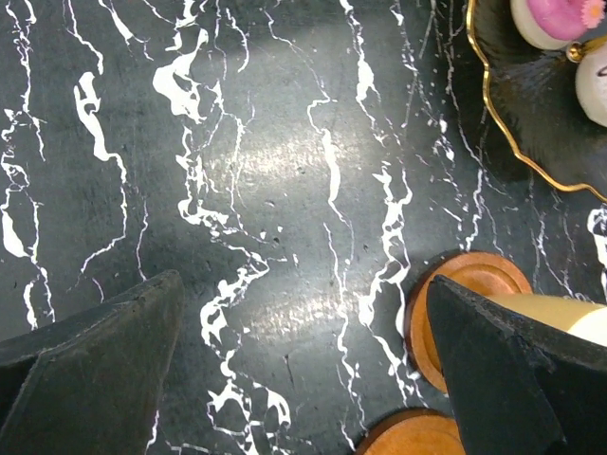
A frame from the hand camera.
Query: Check the photo: how much farther is point (150, 53) than the yellow cup seen at (594, 324), in cm?
Result: 5.0 centimetres
Query: Point (489, 305) vs point (604, 148): is the first one nearer the camera?
Result: yes
Query: what is distance of point (408, 411) to the camera
Report lengths in cm.
Result: 29.8 centimetres
Query: Is point (575, 43) more remote from the camera than point (88, 253)?
Result: yes
Query: Report the depth value at point (97, 150). Report lengths in cm.
Result: 24.7 centimetres
Query: Between the yellow cup seen at (594, 324) and point (575, 43), how far is it, in cm?
Result: 24.2 centimetres
Query: Estimate how far point (150, 53) lies from point (408, 411) in the physical scene. Report lengths in cm.
Result: 30.0 centimetres
Query: How far from point (88, 253) is point (604, 148), in cm?
Result: 39.8 centimetres
